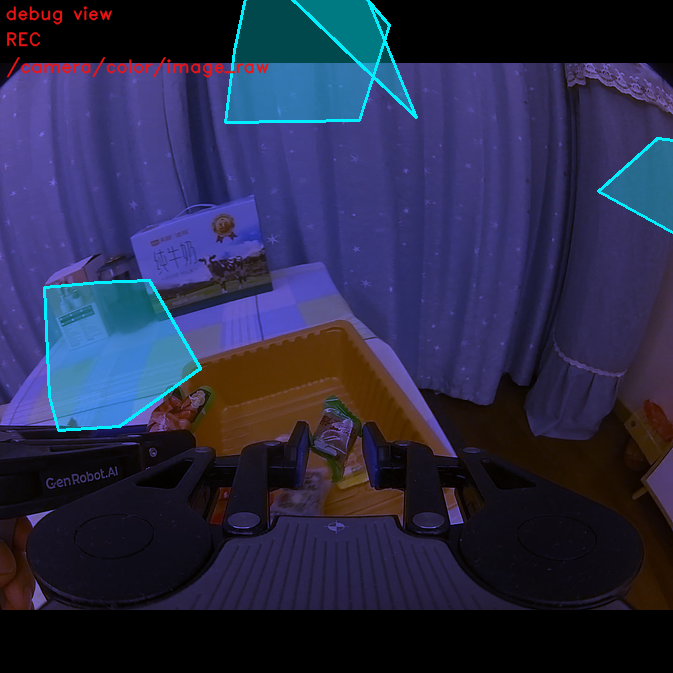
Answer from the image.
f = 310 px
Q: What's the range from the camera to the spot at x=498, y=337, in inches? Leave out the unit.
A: 42.2
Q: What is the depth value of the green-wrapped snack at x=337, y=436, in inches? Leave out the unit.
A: 5.5
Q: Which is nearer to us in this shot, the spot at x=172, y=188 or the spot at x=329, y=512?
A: spot at x=329, y=512
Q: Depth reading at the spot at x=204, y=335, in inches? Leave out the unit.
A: 21.2
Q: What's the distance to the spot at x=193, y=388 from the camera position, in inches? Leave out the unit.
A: 13.1
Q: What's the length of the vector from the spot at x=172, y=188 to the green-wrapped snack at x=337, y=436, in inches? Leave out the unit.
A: 29.3
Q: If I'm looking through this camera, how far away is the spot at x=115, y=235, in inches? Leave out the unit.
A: 27.2
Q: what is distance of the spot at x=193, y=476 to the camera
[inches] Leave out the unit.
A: 2.8
